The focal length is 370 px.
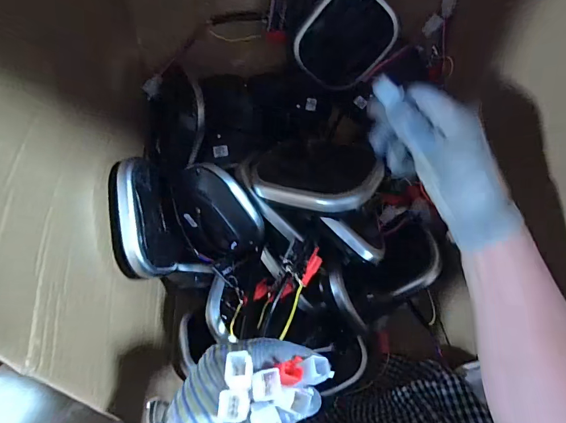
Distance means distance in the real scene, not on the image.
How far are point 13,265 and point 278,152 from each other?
1.247ft

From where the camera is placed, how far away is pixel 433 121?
0.897 feet

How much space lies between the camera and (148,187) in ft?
1.46

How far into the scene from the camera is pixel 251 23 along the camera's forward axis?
49.0 centimetres

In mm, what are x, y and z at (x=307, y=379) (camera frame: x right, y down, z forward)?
(19, 117, 264)

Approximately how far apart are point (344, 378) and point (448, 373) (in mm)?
156

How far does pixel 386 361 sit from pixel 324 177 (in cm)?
30.1

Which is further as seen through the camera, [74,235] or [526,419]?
[74,235]

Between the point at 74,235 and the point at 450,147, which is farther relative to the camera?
the point at 74,235

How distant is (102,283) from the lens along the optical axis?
0.39m

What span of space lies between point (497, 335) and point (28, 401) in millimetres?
451

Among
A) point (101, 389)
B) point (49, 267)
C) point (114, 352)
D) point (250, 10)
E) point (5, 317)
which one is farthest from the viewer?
point (250, 10)

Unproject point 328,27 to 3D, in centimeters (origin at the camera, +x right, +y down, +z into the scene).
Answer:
(6.3, -24.9, 47.4)

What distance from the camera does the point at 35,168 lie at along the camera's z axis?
0.985ft

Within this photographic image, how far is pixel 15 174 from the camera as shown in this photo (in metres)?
0.27

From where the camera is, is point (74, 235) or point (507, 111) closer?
point (74, 235)

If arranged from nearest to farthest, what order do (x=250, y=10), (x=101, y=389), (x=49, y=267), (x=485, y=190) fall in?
(x=485, y=190)
(x=49, y=267)
(x=101, y=389)
(x=250, y=10)

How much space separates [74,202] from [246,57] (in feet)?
0.97

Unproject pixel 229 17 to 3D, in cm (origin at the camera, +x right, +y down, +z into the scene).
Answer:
(-6.9, -26.0, 48.3)

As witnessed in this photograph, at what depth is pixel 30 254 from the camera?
0.903 ft

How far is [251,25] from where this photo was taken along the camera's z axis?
0.49 meters

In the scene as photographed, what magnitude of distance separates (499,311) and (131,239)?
1.172ft

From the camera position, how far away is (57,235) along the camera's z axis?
1.045 feet
